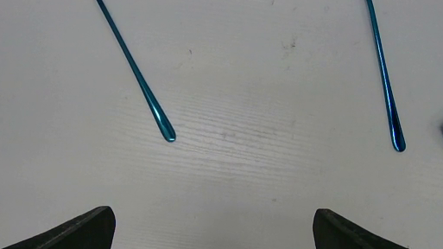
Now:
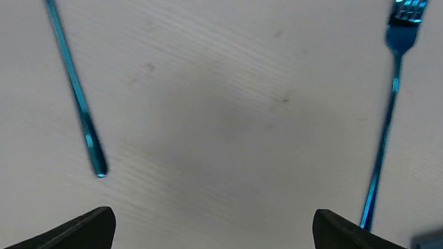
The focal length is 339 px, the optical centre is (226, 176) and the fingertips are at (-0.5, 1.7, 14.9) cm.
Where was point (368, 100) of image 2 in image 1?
[355, 27]
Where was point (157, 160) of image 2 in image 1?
[210, 117]
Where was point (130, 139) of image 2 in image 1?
[186, 106]
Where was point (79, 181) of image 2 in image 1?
[155, 149]
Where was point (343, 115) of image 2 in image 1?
[340, 44]
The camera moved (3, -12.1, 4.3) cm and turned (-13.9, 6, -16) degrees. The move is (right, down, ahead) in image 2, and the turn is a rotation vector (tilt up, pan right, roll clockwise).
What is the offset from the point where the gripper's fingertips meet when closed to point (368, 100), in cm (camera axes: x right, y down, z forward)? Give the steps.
Same point in image 1: (355, 27)
Lens distortion: small
Without the rotation = (355, 27) rotated by (13.9, -6, 16) degrees = (381, -31)
Disparity in y = -31 - 100 = -131 px
Pixels from centre = -31 - 176 = -207 px
Depth = (focal length * move down - pixels from centre * move ahead) / disparity = (339 * (-12.1) - (-207) * 4.3) / (-131) = (-4101.9 - (-890.1)) / (-131) = -3211.8 / (-131) = 24.5 cm
Right of the camera: about 10.4 cm
Down from the camera: about -5.6 cm
Offset = (right, down, depth) - fingertips = (10.4, -5.6, 24.5) - (-0.5, 1.7, 14.9) = (10.9, -7.3, 9.6) cm
If I closed now, would that point be between the fingertips? no
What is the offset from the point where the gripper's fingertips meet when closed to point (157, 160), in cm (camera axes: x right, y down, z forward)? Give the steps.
Same point in image 1: (210, 117)
Lens distortion: small
Without the rotation = (210, 117) rotated by (13.9, -6, 16) degrees = (202, 19)
Disparity in y = 19 - 160 = -141 px
Pixels from centre = 19 - 176 = -157 px
Depth = (focal length * move down - pixels from centre * move ahead) / disparity = (339 * (-12.1) - (-157) * 4.3) / (-141) = (-4101.9 - (-675.1)) / (-141) = -3426.8 / (-141) = 24.3 cm
Right of the camera = (x - centre x) * depth / focal length = (157 - 226) * 24.3 / 339 = -4.9 cm
Down from the camera = (y - centre y) * depth / focal length = (160 - 176) * 24.3 / 339 = -1.1 cm
Offset = (right, down, depth) - fingertips = (-4.9, -1.1, 24.3) - (-0.5, 1.7, 14.9) = (-4.4, -2.8, 9.4) cm
If I closed now, would that point be between the fingertips? no
